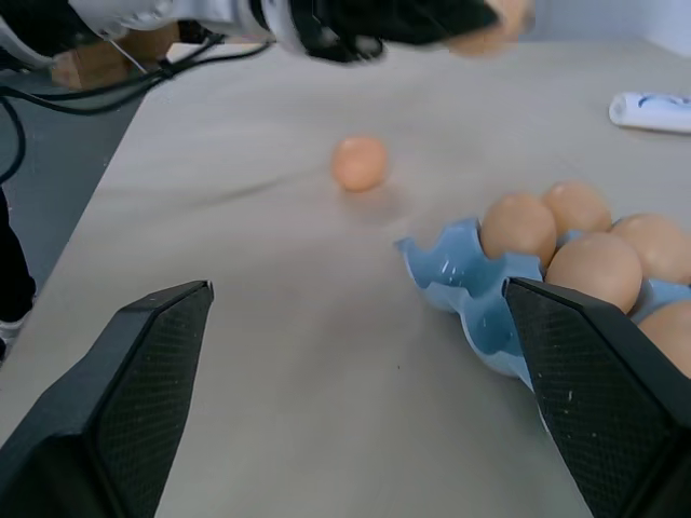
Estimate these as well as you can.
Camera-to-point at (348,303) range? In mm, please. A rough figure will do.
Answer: 234 millimeters
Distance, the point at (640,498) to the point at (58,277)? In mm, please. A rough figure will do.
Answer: 284 millimeters
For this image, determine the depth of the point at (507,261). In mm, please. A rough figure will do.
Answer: 216 millimeters
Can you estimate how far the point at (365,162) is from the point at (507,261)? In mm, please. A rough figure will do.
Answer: 133 millimeters
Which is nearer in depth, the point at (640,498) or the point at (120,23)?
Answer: the point at (640,498)
